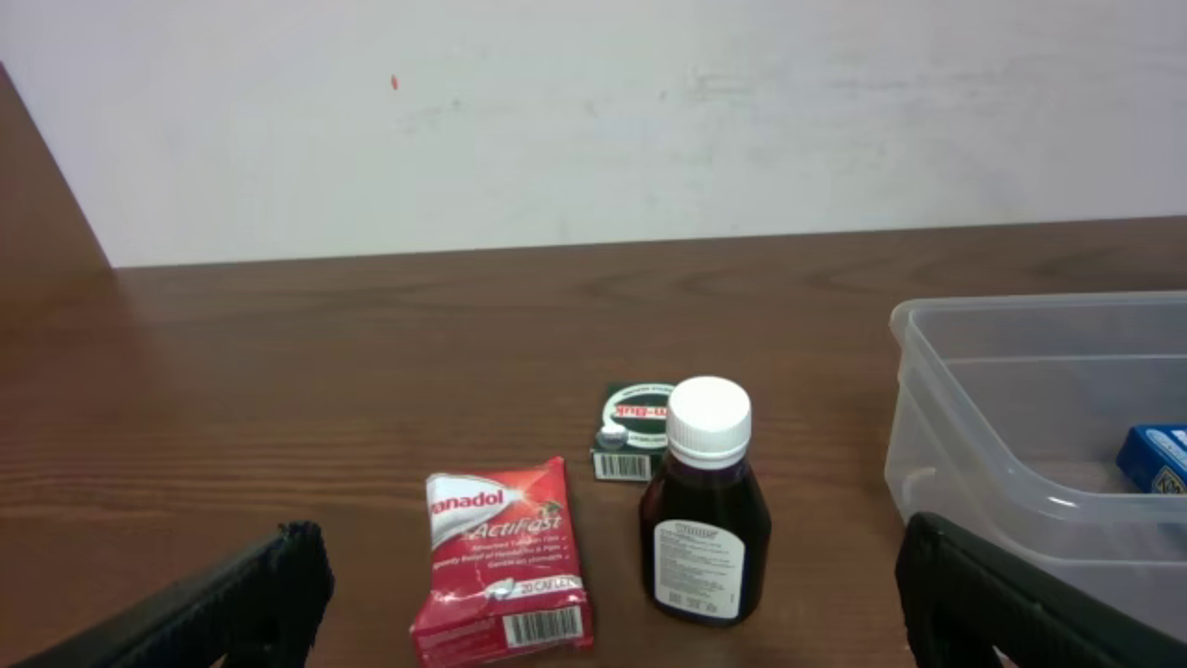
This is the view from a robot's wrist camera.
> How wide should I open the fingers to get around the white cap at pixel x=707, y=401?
about 2.9 centimeters
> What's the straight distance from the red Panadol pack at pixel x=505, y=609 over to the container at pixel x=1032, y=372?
about 27.7 centimeters
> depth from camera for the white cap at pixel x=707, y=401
about 21.4 centimeters
